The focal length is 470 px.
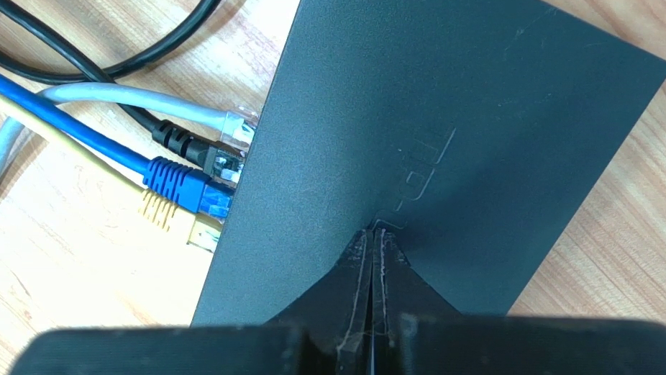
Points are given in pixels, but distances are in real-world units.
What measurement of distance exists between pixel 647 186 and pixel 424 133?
0.275ft

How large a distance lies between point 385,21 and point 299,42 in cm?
2.5

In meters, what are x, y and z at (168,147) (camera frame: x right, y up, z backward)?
(-0.060, 0.015, -0.177)

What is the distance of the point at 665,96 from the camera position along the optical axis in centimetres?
14.0

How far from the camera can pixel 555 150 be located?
0.129m

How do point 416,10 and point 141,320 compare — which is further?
point 141,320

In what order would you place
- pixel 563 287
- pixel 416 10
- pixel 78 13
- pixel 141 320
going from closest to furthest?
pixel 416 10 → pixel 563 287 → pixel 78 13 → pixel 141 320

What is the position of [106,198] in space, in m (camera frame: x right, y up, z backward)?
(-0.101, -0.005, -0.215)

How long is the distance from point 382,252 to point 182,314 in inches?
5.44

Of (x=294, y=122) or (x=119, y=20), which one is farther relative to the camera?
(x=119, y=20)

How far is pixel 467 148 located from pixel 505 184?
0.016 m

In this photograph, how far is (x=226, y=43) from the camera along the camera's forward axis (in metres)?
0.176

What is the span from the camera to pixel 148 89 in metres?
0.192

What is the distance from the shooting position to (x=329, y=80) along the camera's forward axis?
0.442 feet

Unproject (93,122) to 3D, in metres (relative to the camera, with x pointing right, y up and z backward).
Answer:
(-0.101, 0.028, -0.204)

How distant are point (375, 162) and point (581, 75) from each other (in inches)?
2.47

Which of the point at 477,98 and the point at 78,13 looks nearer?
the point at 477,98

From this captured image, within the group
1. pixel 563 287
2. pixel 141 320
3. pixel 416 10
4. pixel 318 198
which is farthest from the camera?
pixel 141 320

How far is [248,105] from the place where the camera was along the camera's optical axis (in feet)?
0.596

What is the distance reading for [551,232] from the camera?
0.138m

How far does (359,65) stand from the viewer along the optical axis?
0.132 m

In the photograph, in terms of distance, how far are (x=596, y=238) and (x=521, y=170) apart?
2.10 inches

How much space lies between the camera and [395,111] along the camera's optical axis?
0.134m
